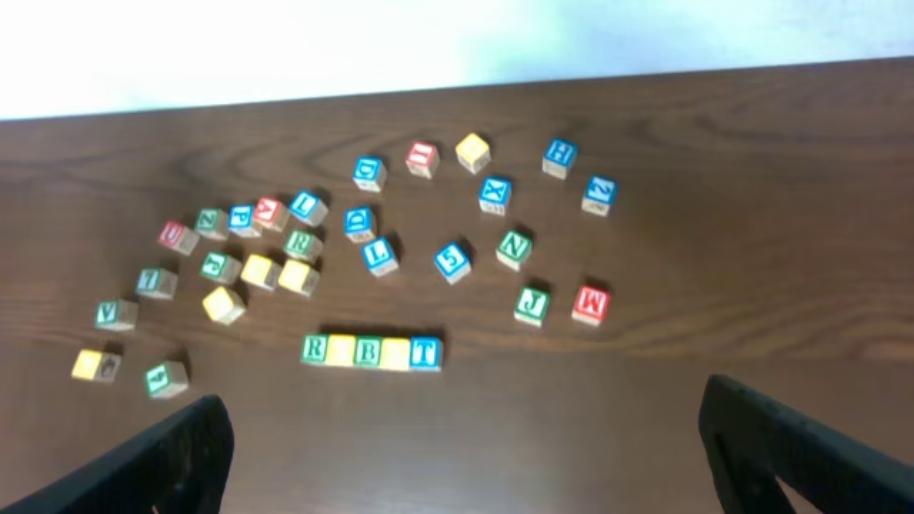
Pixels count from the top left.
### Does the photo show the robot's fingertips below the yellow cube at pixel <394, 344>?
yes

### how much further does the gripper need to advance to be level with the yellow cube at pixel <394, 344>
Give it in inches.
13.2in

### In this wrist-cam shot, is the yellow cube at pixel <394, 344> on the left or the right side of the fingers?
left

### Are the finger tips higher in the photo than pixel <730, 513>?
yes

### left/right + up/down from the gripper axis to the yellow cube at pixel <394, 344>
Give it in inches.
left: 2.5in, then down: 8.7in

